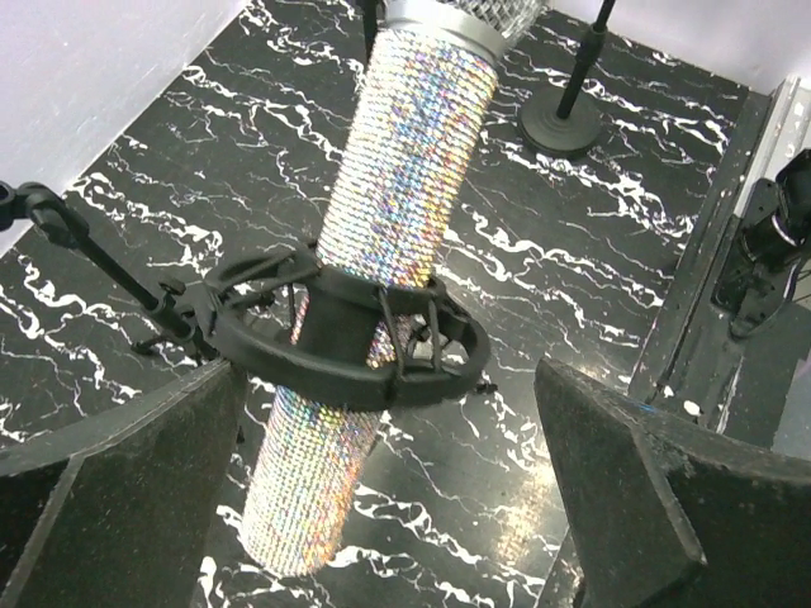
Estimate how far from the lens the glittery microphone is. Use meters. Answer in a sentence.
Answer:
In camera coordinates, the glittery microphone has a depth of 0.138 m.
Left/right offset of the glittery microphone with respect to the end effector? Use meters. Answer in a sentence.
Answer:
The lateral offset of the glittery microphone from the gripper fingertips is 0.011 m to the right.
